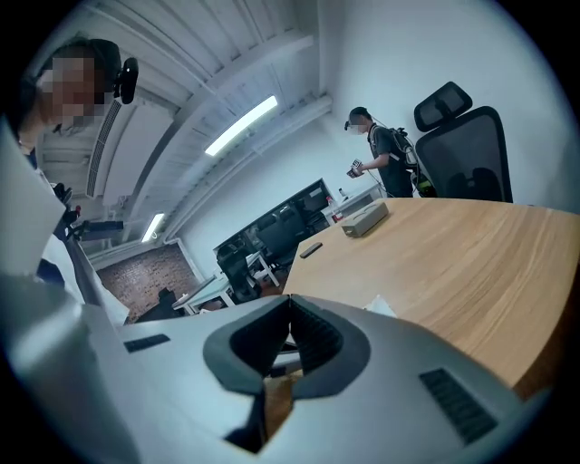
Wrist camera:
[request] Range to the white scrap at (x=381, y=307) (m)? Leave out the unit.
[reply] 0.209
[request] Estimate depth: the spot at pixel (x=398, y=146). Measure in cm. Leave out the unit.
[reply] 89.0
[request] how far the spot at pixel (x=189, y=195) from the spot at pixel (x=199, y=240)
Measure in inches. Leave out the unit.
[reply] 55.3
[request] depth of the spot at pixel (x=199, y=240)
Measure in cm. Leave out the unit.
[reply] 365.5
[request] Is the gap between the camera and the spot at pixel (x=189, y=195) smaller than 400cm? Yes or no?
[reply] Yes.
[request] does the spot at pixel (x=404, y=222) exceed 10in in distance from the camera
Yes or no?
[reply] Yes.
